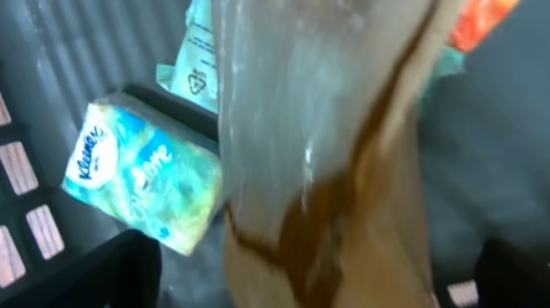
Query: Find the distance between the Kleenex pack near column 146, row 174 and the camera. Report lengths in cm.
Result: 18.8 cm
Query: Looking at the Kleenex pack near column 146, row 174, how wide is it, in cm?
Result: 7.3 cm
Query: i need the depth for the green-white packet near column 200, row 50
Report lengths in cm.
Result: 18.0 cm
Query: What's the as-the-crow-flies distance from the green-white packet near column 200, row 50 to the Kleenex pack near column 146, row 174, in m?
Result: 0.063 m
